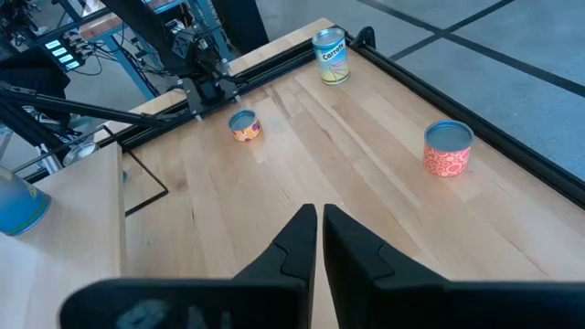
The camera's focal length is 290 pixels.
Quick check: is the yellow-labelled can seen at (331, 55) too wide for fingers that open to 28 millimetres? Return a boolean.
true
Seen in the photo, is the orange can seen at (447, 149) positioned left or right of the small can seen at (243, 125)?
right
right or left: where does the yellow-labelled can seen at (331, 55) have to go to get to the small can seen at (243, 125)?
left
If the yellow-labelled can seen at (331, 55) were slid to the small can seen at (243, 125), which way would it move in the image, down or up?
down
Which way does the orange can seen at (447, 149) need to move relative to the camera to reach the small can seen at (243, 125), farther or closer?
farther
